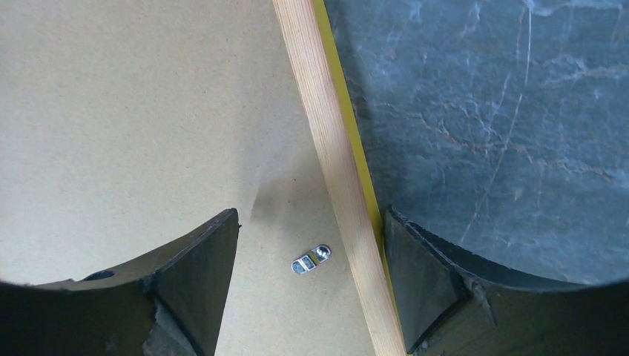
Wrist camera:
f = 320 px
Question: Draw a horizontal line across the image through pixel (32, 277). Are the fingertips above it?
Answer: Yes.

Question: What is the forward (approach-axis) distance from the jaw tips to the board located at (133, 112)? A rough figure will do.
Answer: Approximately 5 cm.

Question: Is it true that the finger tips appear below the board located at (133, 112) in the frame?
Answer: Yes.

